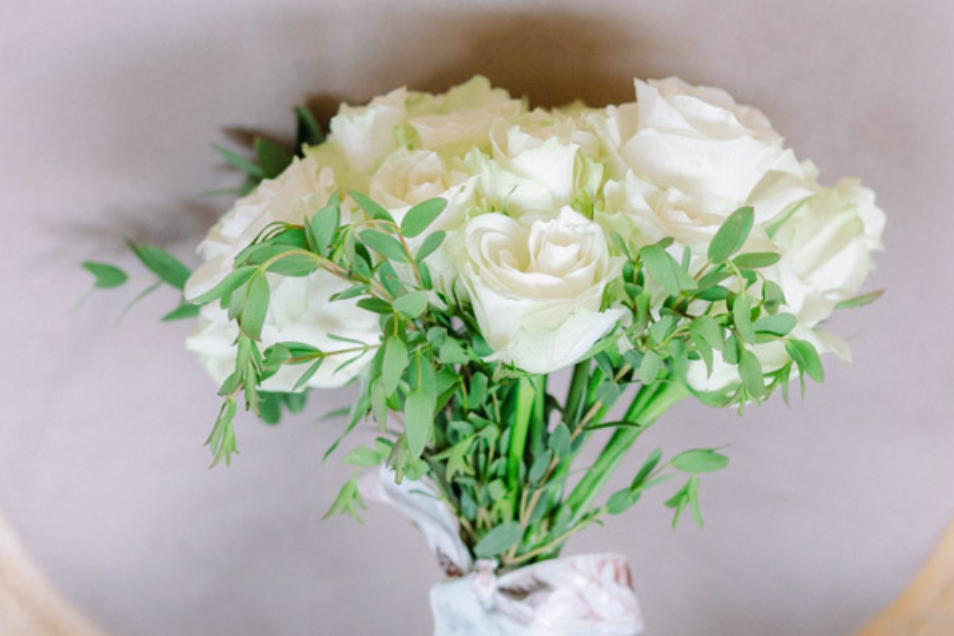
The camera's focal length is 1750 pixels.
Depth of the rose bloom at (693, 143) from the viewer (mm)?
Approximately 501 millimeters
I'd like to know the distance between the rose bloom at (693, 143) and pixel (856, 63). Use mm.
Approximately 162 millimeters
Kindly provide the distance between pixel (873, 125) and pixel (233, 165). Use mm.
Approximately 235 millimeters
